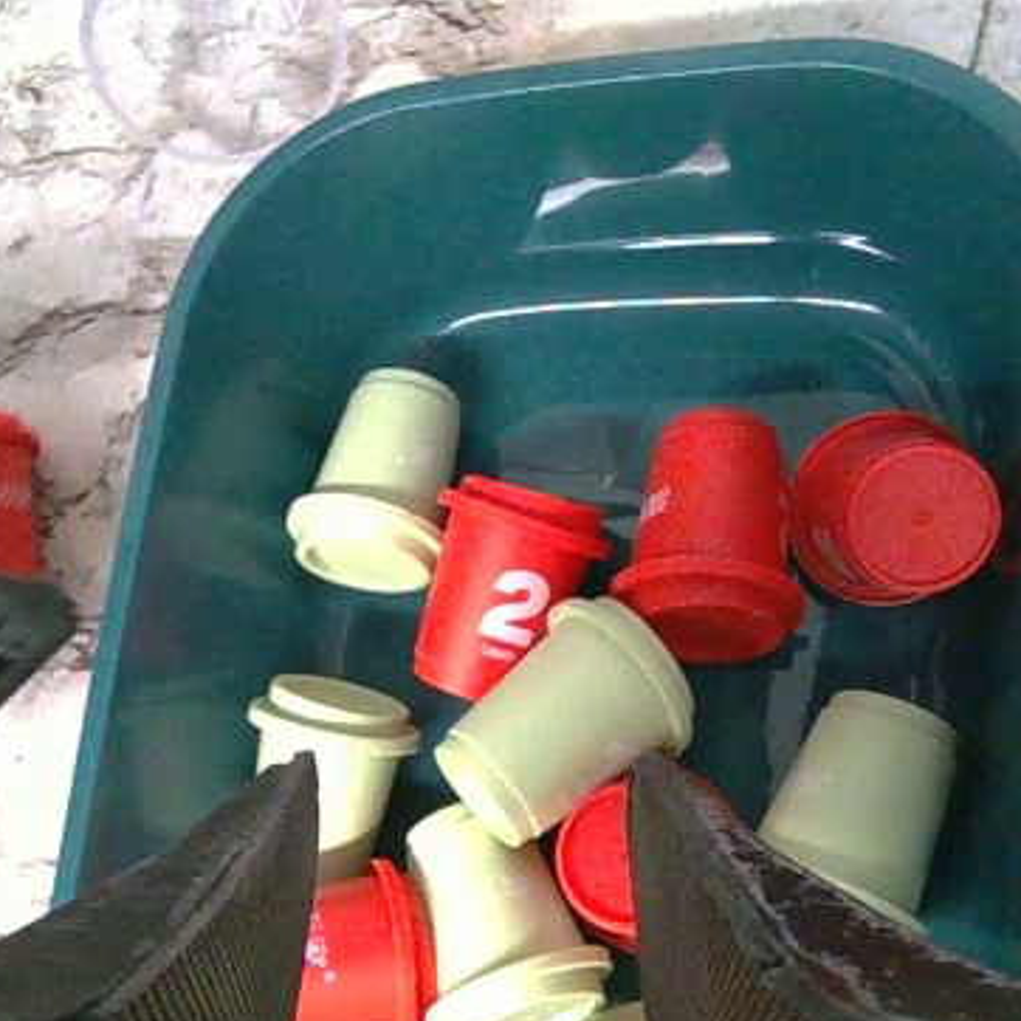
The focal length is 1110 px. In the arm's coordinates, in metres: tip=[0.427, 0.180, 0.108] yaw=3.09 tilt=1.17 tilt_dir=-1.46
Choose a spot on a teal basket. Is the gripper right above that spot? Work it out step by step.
Teal basket: pixel (810, 235)
Going straight down, the gripper lands at: (555, 830)
Gap right in the picture ≈ 0.051 m
Gap up in the picture ≈ 0.117 m
Picture right, in the arm's axes = (cos(yaw), sin(yaw)) = (cos(3.09), sin(3.09)) = (-0.999, 0.052)
Picture up, in the arm's axes = (-sin(yaw), cos(yaw)) = (-0.052, -0.999)
Move = gap right · picture right + gap up · picture up = 0.051 · (-0.999, 0.052) + 0.117 · (-0.052, -0.999) = (-0.057, -0.114) m
Goal = tip + move = (0.427, 0.180) + (-0.057, -0.114) = (0.370, 0.066) m
Length of the move = √((-0.057)² + (-0.114)²) = 0.127 m
Lined up (within 0.02 m)? 0.127 ≥ 0.02, so no
